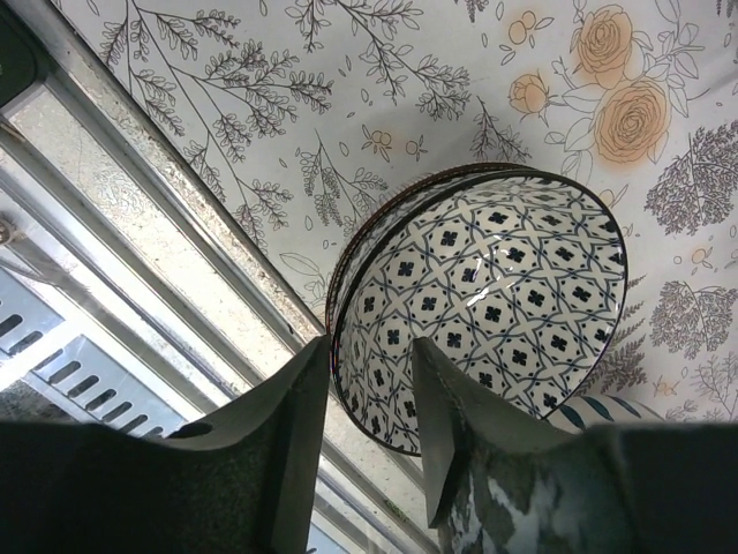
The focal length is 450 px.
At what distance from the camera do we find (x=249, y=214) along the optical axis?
0.663 ft

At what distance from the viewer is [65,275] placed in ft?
0.65

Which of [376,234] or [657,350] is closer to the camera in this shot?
[376,234]

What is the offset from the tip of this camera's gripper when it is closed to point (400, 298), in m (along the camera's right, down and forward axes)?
(0.013, -0.011, 0.053)

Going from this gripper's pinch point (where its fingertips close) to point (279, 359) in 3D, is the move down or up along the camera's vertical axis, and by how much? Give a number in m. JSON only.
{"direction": "down", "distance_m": 0.022}

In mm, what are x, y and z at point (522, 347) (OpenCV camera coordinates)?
(66, 29, 198)

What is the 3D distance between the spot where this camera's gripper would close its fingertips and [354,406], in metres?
0.03

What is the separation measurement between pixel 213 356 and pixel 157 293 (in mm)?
42

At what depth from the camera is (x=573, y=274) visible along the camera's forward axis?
0.590ft

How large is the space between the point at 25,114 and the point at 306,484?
0.18 meters

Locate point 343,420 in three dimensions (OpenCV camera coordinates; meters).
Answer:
(-0.018, 0.081, 0.264)

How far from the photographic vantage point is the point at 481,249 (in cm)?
19.9

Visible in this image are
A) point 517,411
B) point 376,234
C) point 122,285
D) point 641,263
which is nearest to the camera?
point 517,411

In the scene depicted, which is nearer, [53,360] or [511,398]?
[511,398]

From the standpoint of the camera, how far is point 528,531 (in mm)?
40

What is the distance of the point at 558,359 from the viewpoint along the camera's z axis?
0.19 metres

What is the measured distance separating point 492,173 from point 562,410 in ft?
0.58

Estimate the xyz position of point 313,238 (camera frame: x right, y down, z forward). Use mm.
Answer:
(-28, -21, 212)

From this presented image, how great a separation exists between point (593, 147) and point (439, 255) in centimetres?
9.7

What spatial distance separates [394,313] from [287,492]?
14.0 cm

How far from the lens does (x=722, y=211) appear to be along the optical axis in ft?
0.82

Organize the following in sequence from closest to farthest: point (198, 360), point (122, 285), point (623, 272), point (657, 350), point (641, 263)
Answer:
point (623, 272) < point (122, 285) < point (198, 360) < point (641, 263) < point (657, 350)

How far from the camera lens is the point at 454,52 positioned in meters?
0.19

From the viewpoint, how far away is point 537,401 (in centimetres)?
18.9

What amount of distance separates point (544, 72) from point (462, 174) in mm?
92

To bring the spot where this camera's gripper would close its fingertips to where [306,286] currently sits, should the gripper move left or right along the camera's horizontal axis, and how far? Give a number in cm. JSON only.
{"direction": "left", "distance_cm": 3.2}

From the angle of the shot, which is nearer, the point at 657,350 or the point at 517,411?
the point at 517,411
